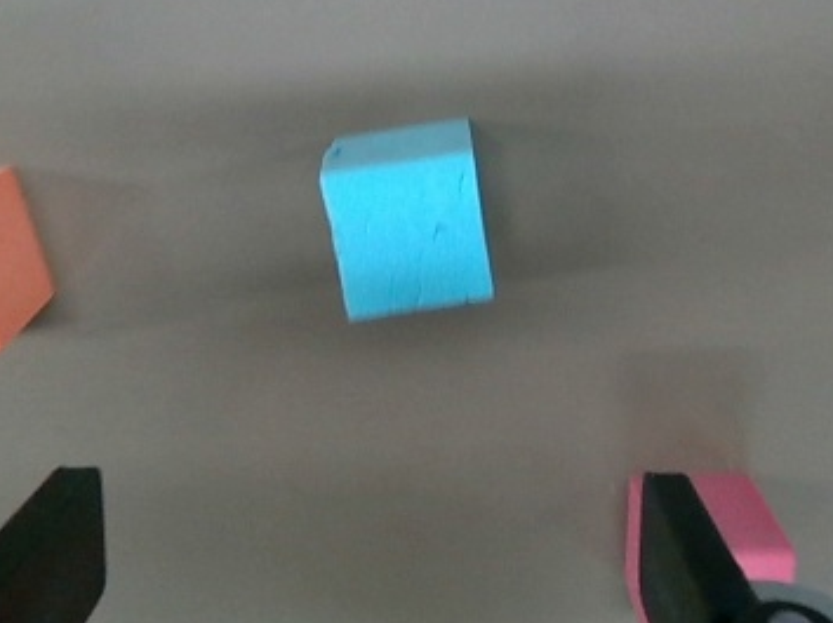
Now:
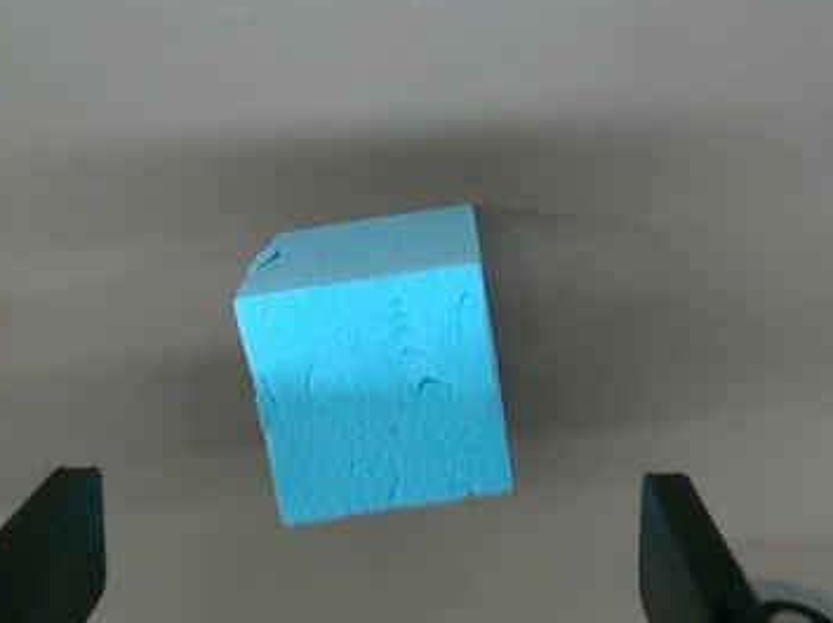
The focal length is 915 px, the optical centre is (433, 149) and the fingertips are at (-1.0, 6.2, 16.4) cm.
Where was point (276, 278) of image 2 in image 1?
[341, 164]
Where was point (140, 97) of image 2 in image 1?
[242, 45]
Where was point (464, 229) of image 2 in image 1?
[463, 133]
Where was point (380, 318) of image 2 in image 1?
[410, 188]
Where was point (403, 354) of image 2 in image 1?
[425, 211]
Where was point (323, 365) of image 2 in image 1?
[374, 218]
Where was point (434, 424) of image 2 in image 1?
[444, 255]
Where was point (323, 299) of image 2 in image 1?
[373, 177]
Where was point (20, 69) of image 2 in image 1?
[159, 26]
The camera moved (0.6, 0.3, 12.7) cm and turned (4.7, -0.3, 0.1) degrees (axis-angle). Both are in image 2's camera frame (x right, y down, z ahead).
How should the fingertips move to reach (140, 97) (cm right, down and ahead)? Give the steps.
Same point in image 1: (242, 45)
Lens distortion: small
Without the rotation = (242, 45) rotated by (-4.7, 0.3, -0.1) degrees = (248, 121)
Parallax in x = 248 - 140 = 108 px
Pixels from centre = 248 - 433 = -185 px
Depth = (focal length * move right - pixels from centre * move ahead) / parallax = (915 * 0.6 - (-185) * 12.7) / 108 = (549 - (-2349.5)) / 108 = 2898.5 / 108 = 26.8 cm
Right of the camera = (x - centre x) * depth / focal length = (140 - 433) * 26.8 / 915 = -8.6 cm
Down from the camera = (y - centre y) * depth / focal length = (97 - 149) * 26.8 / 915 = -1.5 cm
Offset = (right, down, depth) - fingertips = (-8.6, -1.5, 26.8) - (-1.0, 6.2, 16.4) = (-7.6, -7.7, 10.4) cm
Between the fingers? no
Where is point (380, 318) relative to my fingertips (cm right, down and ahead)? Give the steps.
Same point in image 1: (410, 188)
Lens distortion: small
Without the rotation = (410, 188) rotated by (-4.7, 0.3, -0.1) degrees = (415, 264)
Parallax in y = 264 - 318 = -54 px
Pixels from centre = 264 - 149 = 115 px
Depth = (focal length * move down - pixels from centre * move ahead) / parallax = (915 * 0.3 - 115 * 12.7) / (-54) = (274.5 - 1460.5) / (-54) = -1186 / (-54) = 22.0 cm
Right of the camera = (x - centre x) * depth / focal length = (380 - 433) * 22.0 / 915 = -1.3 cm
Down from the camera = (y - centre y) * depth / focal length = (318 - 149) * 22.0 / 915 = 4.1 cm
Offset = (right, down, depth) - fingertips = (-1.3, 4.1, 22.0) - (-1.0, 6.2, 16.4) = (-0.3, -2.1, 5.6) cm
Between the fingers? no
